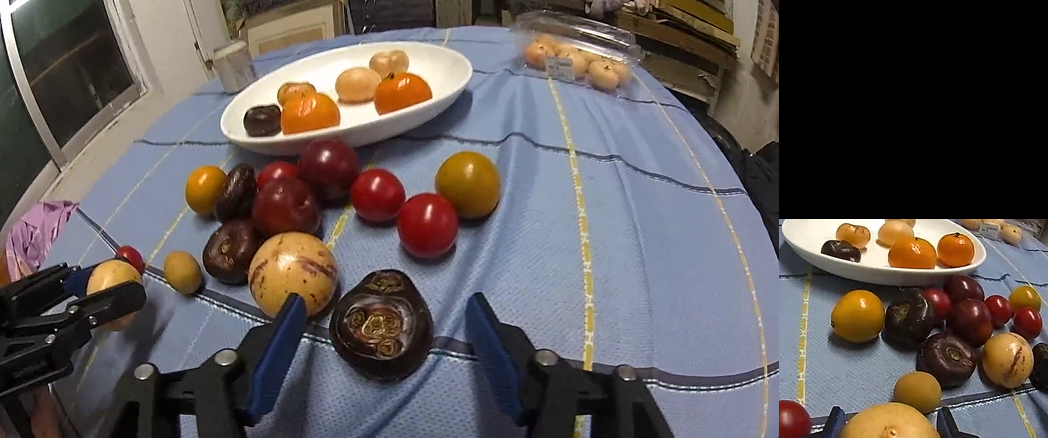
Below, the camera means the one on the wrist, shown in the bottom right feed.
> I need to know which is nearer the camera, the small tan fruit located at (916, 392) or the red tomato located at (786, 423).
I'd say the red tomato.
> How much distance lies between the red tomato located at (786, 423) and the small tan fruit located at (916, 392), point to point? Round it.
Roughly 8 centimeters.
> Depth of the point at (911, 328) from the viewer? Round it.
18 centimeters, roughly.
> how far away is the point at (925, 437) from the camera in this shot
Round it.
Estimated at 9 centimeters.
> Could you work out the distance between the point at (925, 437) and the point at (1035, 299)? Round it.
It comes to 23 centimeters.
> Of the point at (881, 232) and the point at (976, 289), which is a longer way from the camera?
The farther one is the point at (881, 232).
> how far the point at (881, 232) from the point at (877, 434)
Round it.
My estimate is 28 centimeters.
